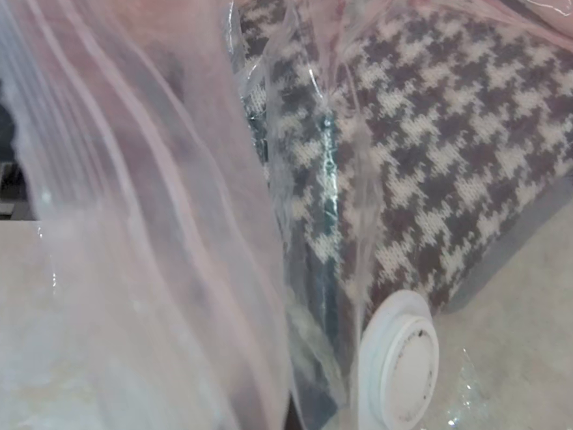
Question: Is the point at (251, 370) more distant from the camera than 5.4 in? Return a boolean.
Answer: False

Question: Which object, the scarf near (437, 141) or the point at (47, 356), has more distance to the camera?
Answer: point at (47, 356)

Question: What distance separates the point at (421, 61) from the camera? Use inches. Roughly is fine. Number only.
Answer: 11

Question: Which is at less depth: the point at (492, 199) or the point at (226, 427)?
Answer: point at (226, 427)

